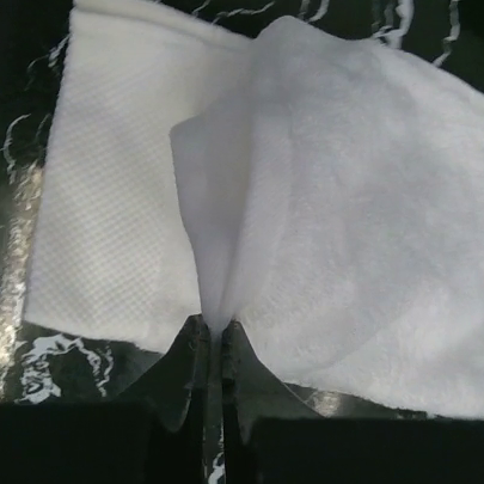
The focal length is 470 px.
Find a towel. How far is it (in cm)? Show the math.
Position in the image: (396, 232)
Edges: (290, 380), (368, 41)
Size in pixels = sqrt((368 - 290)^2 + (380 - 41)^2) = 348 px
Real size ≈ 20.2 cm
Depth = focal length * real size / size in pixels = 470 * 20.2 / 348 = 27.3 cm
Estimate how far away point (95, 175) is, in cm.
26.6
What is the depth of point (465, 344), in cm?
31.3
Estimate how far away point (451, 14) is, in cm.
29.9
